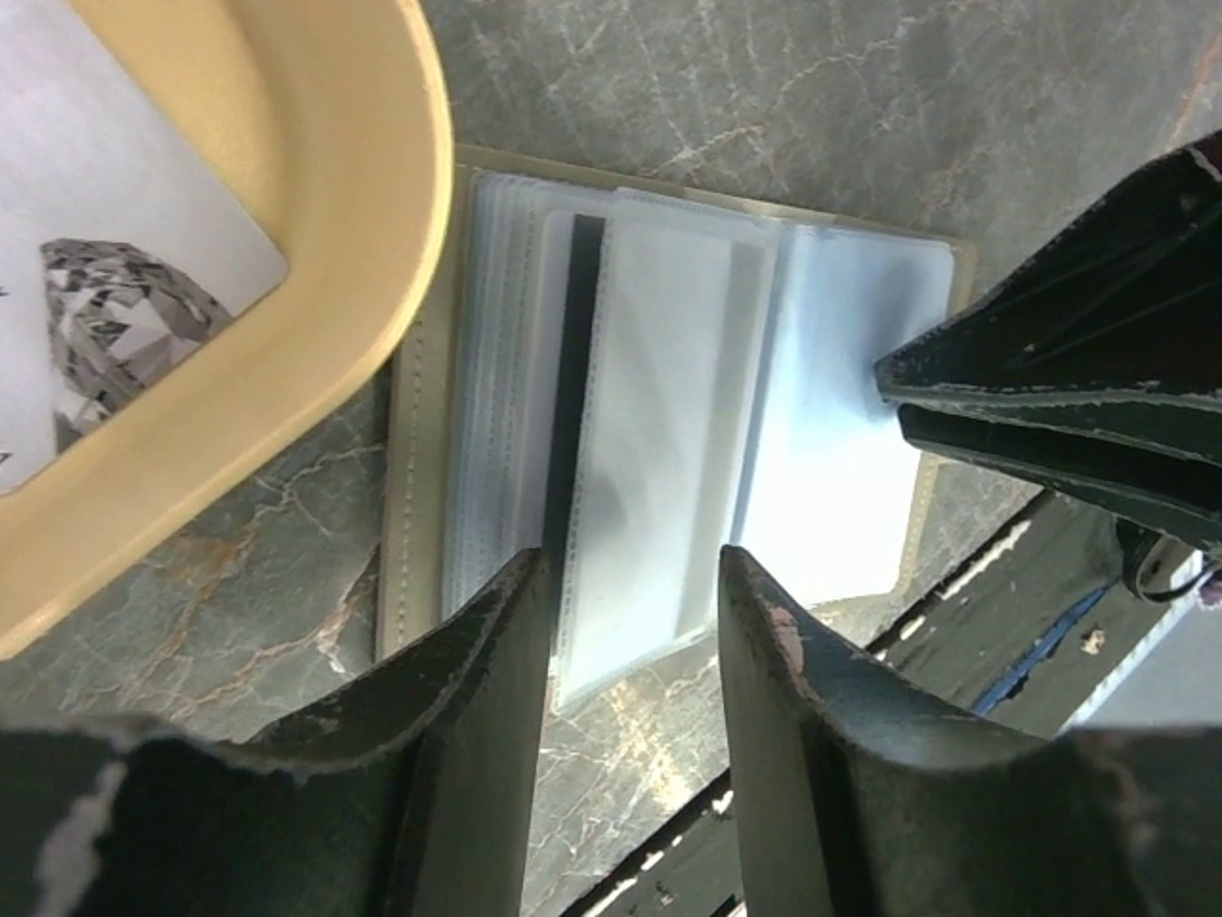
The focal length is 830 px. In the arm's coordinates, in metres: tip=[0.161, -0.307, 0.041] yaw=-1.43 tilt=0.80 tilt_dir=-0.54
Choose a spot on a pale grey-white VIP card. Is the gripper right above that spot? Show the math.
Pale grey-white VIP card: pixel (46, 253)
Going straight down, the gripper lands at: (585, 536)
Error right in the image ≈ -0.078 m
Error up in the image ≈ 0.056 m
Image right, in the arm's axes = (cos(yaw), sin(yaw)) = (cos(-1.43), sin(-1.43)) = (0.140, -0.990)
Image up, in the arm's axes = (-sin(yaw), cos(yaw)) = (0.990, 0.140)
Move = error right × image right + error up × image up = -0.078 × (0.140, -0.990) + 0.056 × (0.990, 0.140) = (0.045, 0.085) m
Target = tip + move = (0.161, -0.307) + (0.045, 0.085) = (0.206, -0.222) m
Distance to move = √(0.045² + 0.085²) = 0.096 m
Lined up (within 0.02 m)? 0.096 ≥ 0.02, so no
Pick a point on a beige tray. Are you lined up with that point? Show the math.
Beige tray: pixel (293, 85)
Going straight down, the gripper lands at: (585, 536)
Error right in the image ≈ -0.044 m
Error up in the image ≈ 0.079 m
Image right, in the arm's axes = (cos(yaw), sin(yaw)) = (cos(-1.43), sin(-1.43)) = (0.140, -0.990)
Image up, in the arm's axes = (-sin(yaw), cos(yaw)) = (0.990, 0.140)
Move = error right × image right + error up × image up = -0.044 × (0.140, -0.990) + 0.079 × (0.990, 0.140) = (0.072, 0.055) m
Target = tip + move = (0.161, -0.307) + (0.072, 0.055) = (0.233, -0.252) m
Distance to move = √(0.072² + 0.055²) = 0.091 m
Lined up (within 0.02 m)? 0.091 ≥ 0.02, so no
